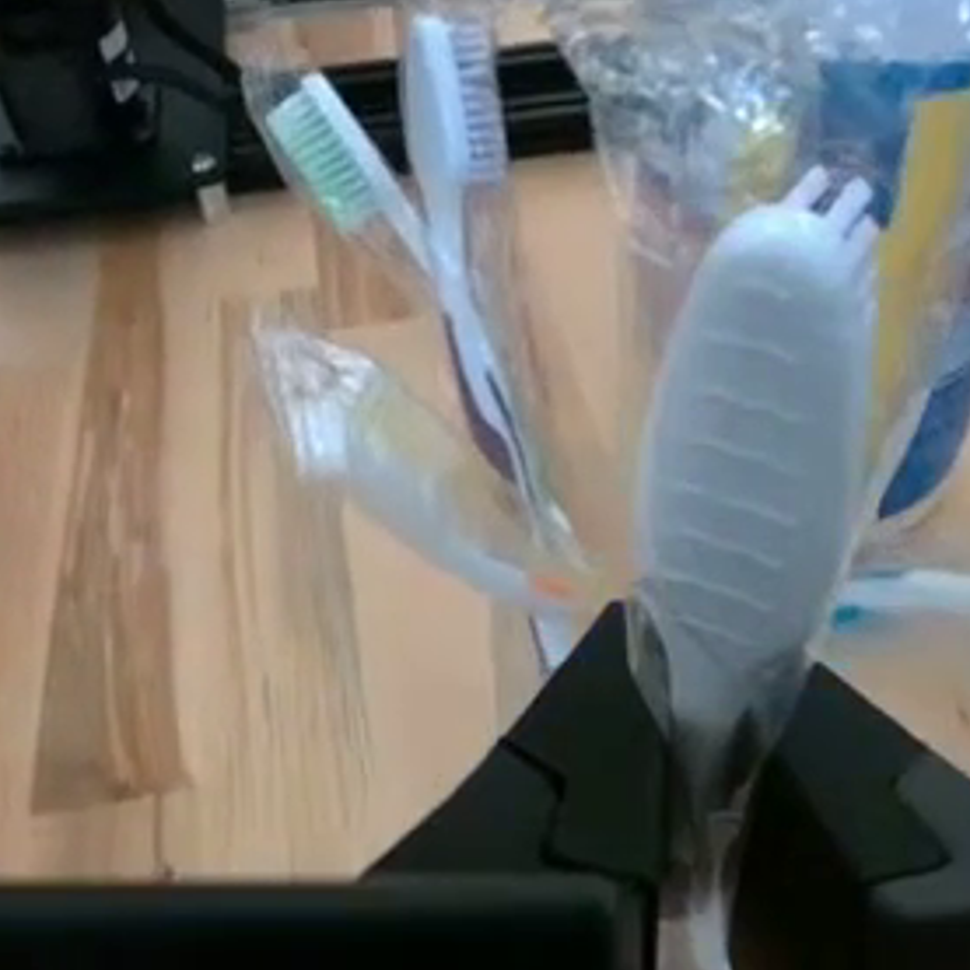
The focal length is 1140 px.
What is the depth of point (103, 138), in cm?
47.6
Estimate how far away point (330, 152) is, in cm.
23.4
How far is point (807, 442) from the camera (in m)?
0.077
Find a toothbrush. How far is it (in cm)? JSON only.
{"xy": [754, 439], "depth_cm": 7.8}
